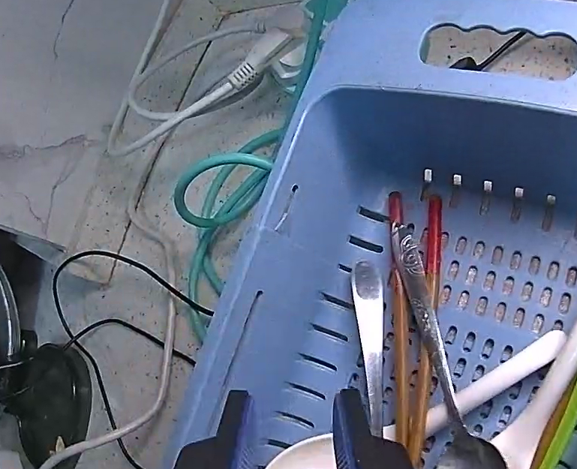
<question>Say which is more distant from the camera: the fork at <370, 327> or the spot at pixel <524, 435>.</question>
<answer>The fork at <370, 327></answer>
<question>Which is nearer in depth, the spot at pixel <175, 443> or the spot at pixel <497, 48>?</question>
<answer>The spot at pixel <175, 443></answer>
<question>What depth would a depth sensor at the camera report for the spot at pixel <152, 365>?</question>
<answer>~33.8cm</answer>
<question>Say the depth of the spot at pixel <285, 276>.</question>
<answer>~22.8cm</answer>
